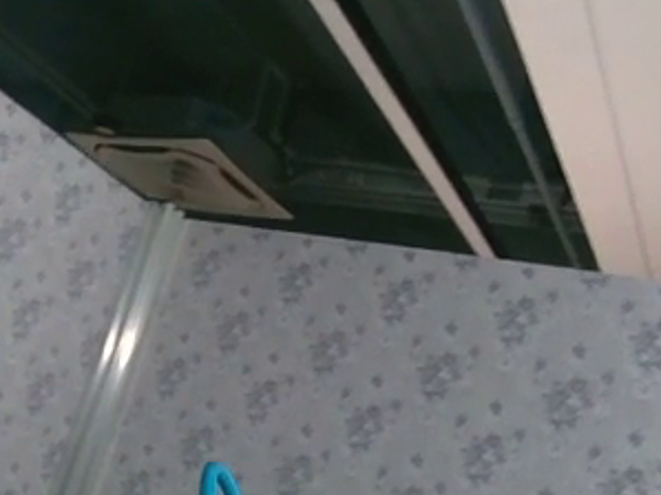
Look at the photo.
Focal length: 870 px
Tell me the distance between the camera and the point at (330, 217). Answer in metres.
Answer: Approximately 4.44 meters
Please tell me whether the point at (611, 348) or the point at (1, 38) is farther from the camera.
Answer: The point at (1, 38)
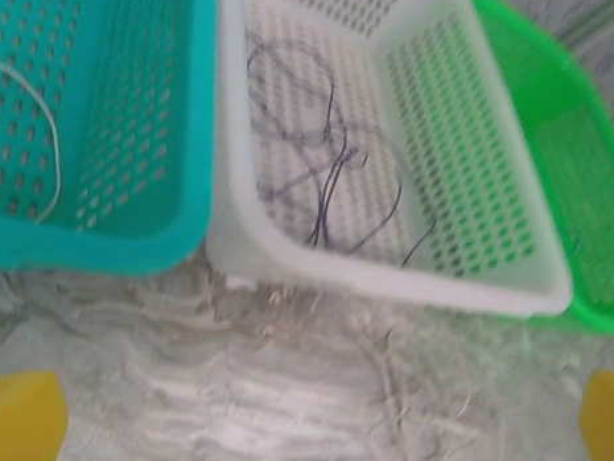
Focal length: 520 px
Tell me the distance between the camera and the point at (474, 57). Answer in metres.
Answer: Approximately 0.45 meters
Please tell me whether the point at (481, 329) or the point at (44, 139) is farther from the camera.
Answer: The point at (481, 329)
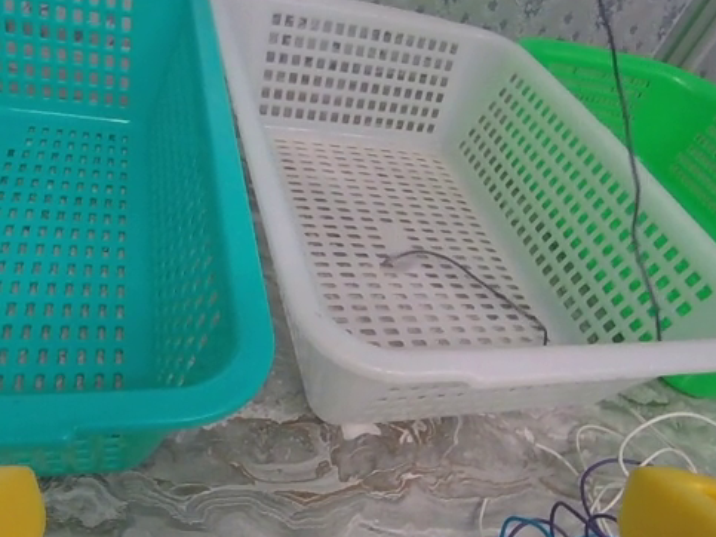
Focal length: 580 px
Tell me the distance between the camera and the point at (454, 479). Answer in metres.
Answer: Approximately 0.30 meters
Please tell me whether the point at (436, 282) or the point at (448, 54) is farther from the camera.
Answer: The point at (448, 54)
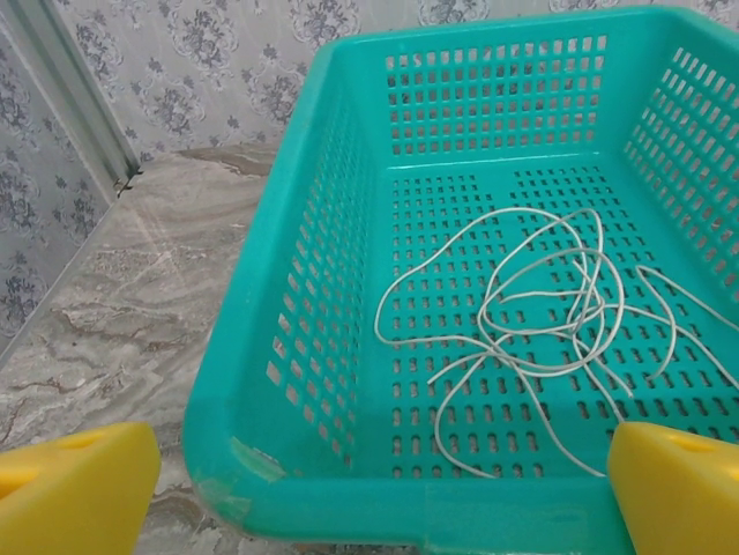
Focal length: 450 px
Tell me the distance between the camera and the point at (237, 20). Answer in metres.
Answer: Approximately 0.41 meters
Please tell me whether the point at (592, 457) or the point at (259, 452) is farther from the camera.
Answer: The point at (592, 457)
